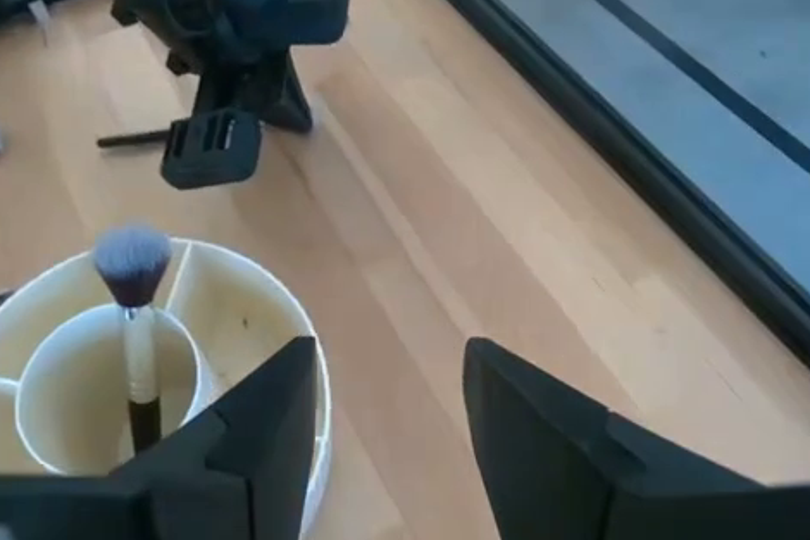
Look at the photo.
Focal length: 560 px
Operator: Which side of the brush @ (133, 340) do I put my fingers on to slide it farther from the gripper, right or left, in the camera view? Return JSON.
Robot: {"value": "right"}
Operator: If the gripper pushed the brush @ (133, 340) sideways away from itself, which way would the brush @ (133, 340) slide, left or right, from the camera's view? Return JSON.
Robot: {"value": "left"}
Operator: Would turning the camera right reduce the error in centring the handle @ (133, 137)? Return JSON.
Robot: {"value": "no"}
